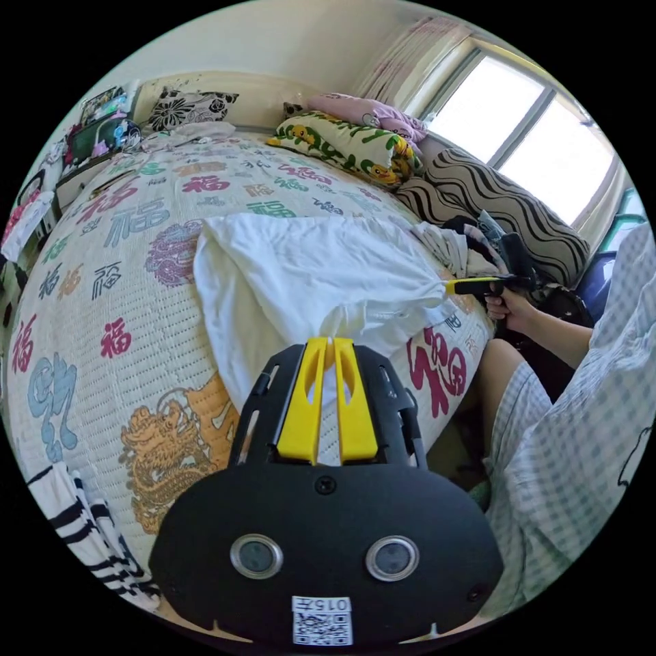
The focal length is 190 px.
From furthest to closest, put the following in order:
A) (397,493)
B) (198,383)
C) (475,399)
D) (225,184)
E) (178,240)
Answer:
(475,399) → (225,184) → (178,240) → (198,383) → (397,493)

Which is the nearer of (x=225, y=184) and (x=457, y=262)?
(x=225, y=184)

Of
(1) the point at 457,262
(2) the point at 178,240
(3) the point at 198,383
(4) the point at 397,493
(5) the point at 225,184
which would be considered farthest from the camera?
(1) the point at 457,262

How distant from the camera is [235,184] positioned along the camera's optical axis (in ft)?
1.21

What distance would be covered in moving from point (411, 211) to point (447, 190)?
0.840ft

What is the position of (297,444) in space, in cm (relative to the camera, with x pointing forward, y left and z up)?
(6.2, 1.2, -4.0)

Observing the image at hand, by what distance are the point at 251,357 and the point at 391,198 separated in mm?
1133

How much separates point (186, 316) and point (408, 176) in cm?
140.8

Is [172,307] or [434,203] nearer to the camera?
[172,307]

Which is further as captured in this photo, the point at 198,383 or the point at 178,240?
the point at 178,240

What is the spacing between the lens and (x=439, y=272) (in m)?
0.52

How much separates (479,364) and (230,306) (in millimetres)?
563

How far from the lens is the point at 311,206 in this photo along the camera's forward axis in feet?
1.35

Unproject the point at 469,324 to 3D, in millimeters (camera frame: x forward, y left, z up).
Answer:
(432, -366, 26)

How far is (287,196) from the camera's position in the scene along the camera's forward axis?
403 mm

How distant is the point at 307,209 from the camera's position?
396 mm

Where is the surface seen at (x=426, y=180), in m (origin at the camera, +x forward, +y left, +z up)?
(0.830, -0.561, 0.906)

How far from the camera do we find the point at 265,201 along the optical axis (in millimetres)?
361

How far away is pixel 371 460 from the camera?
2.31 inches

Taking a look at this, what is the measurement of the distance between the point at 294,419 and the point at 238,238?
0.27 metres

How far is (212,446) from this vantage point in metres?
0.14

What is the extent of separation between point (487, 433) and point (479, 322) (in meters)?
0.31

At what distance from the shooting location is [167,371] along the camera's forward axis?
149 millimetres
